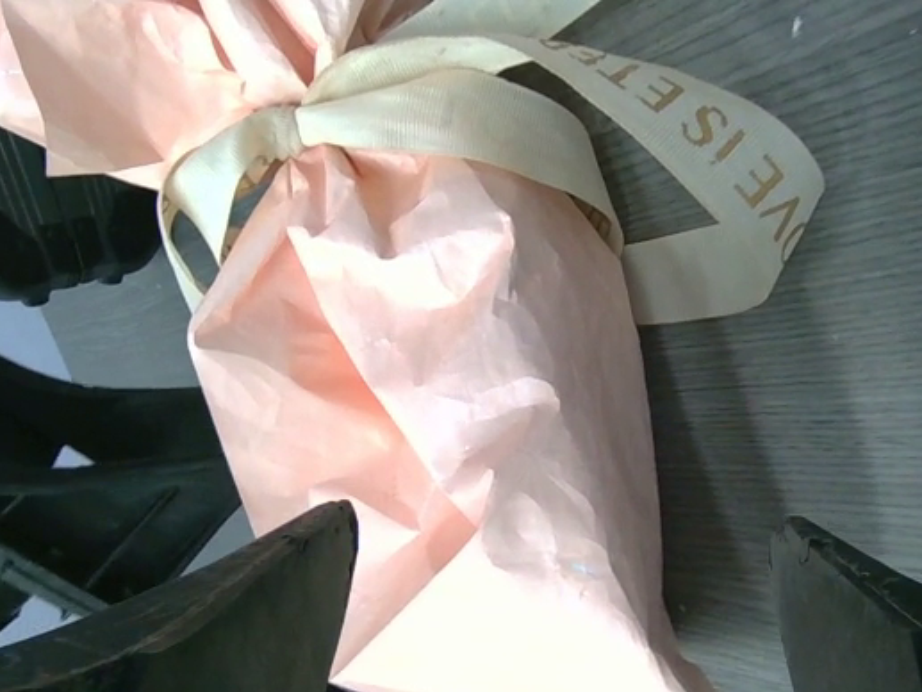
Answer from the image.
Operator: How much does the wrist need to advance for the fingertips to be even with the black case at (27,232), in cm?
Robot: 23
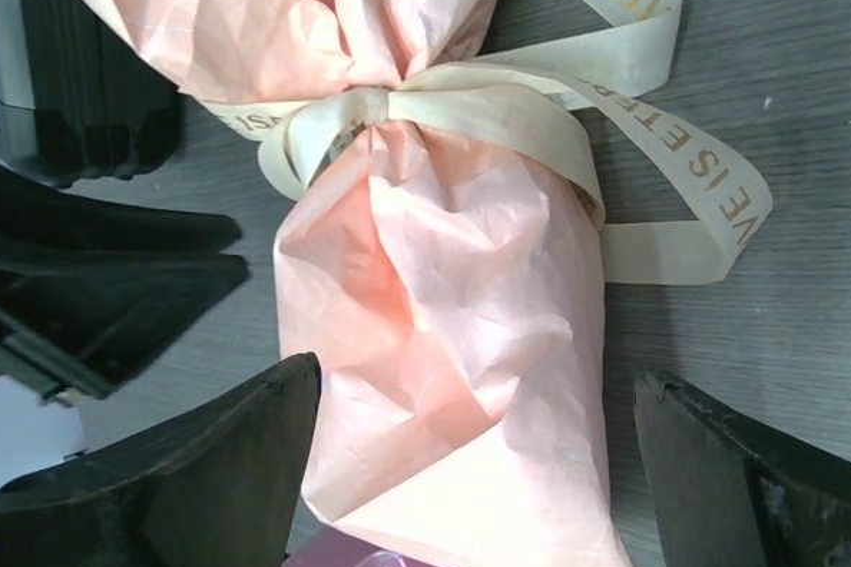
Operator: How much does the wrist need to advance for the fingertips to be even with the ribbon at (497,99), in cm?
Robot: 11
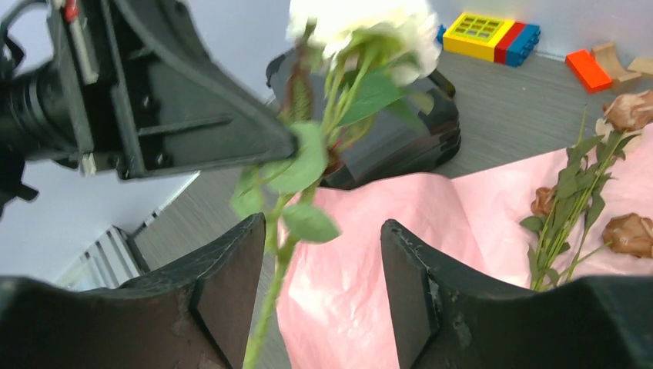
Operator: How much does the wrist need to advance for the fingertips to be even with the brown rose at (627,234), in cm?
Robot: 9
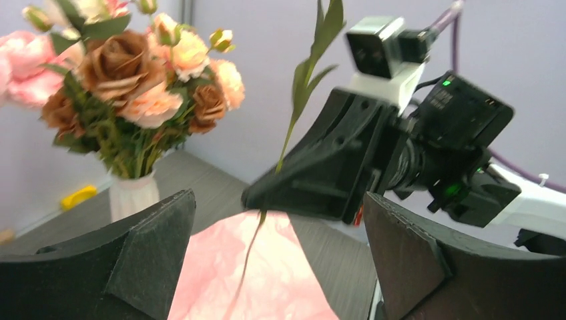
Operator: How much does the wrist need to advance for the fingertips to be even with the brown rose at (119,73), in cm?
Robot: 10
